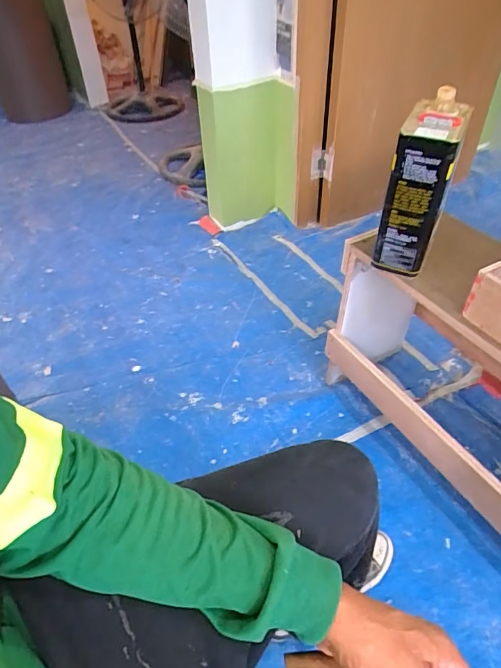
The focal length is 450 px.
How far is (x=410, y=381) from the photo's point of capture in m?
1.151

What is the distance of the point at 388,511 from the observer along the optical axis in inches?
37.06

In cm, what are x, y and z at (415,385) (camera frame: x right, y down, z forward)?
(41.8, 13.1, 113.5)

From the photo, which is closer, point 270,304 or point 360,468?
point 360,468

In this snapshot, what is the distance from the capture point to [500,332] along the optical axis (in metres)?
0.651

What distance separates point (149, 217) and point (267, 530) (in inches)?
63.64

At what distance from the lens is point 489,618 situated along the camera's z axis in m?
0.783

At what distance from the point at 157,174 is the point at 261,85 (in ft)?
3.011

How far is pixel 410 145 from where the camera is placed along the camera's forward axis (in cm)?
63.0

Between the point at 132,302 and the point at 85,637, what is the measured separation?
3.884 feet

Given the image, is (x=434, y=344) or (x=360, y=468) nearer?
(x=360, y=468)

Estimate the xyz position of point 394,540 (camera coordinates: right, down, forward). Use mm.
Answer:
(287, 412, 893)

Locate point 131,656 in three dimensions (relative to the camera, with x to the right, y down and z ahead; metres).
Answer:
(-0.094, 0.256, 0.356)

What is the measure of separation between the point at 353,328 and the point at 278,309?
1.128 ft

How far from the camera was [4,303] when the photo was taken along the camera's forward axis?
151.4 centimetres

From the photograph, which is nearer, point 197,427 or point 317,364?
point 197,427

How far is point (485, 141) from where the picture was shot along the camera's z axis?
1897mm

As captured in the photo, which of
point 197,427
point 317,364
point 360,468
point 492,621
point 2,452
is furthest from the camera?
point 317,364

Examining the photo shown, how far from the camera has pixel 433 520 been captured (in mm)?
909

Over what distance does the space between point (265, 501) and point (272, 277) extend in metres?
1.114

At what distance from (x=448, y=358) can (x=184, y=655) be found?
103.0cm

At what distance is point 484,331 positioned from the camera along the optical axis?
676 millimetres

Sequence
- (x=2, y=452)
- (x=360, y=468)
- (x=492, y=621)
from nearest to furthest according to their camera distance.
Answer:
(x=2, y=452) < (x=360, y=468) < (x=492, y=621)
